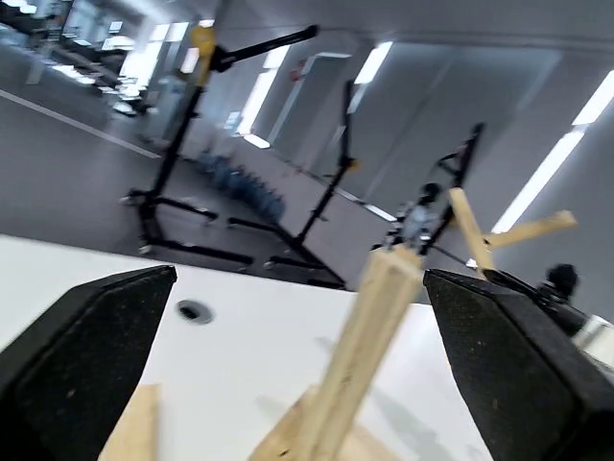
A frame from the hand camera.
Input: I'm checking: the spot at x=277, y=421 further than 70 cm from the camera? Write 1 for yes and 0 for no.
Output: 0
Input: Measure how far the spot at x=59, y=308 and the spot at x=161, y=269 are from each other. Round it.
Output: roughly 4 cm
Input: Tell me if the spot at x=59, y=308 is beyond 10 cm from the camera. Write 1 for yes and 0 for no.
Output: 0
Input: Along the viewing direction, how far away is the spot at x=98, y=362? Round it.
Output: It's about 6 cm away.
Input: From the camera's point of view, which is nearer: the spot at x=133, y=368 or the spot at x=266, y=446?
Output: The spot at x=133, y=368 is nearer.
